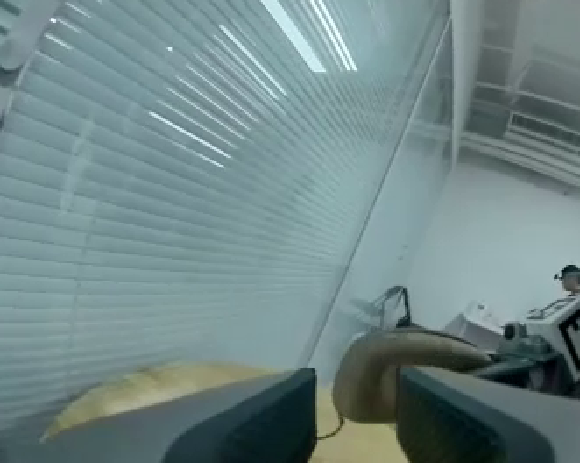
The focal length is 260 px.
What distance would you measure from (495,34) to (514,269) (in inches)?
105.72

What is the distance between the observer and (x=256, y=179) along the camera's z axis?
1.783 feet

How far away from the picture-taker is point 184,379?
0.487 m

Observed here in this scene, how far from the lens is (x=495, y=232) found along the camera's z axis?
2.631m

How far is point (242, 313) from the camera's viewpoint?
25.62 inches

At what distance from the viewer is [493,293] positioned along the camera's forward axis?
2547 mm

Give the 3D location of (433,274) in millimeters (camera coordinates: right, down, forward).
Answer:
(1775, 551, 2953)

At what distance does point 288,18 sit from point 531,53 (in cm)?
298.2

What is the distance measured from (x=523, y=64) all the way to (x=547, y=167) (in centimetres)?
127.2

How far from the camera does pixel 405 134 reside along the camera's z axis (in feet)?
3.772

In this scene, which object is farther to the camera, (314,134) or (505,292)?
(505,292)

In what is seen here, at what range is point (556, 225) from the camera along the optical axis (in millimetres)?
2219

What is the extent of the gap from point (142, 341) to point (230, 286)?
21.0 centimetres

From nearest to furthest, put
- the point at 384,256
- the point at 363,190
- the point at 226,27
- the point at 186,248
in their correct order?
the point at 226,27 < the point at 186,248 < the point at 363,190 < the point at 384,256

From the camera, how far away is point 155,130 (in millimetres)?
351

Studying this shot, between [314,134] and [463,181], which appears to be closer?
[314,134]

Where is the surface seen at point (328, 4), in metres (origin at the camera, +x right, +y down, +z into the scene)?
(0.063, -0.513, 0.486)

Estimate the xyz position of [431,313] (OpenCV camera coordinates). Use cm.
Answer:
(173.6, 104.1, 290.0)

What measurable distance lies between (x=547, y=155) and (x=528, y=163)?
27.0 cm

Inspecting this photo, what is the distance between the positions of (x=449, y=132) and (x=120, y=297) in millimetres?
2574

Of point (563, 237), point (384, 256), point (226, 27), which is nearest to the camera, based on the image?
point (226, 27)

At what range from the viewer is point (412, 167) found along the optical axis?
4.704ft
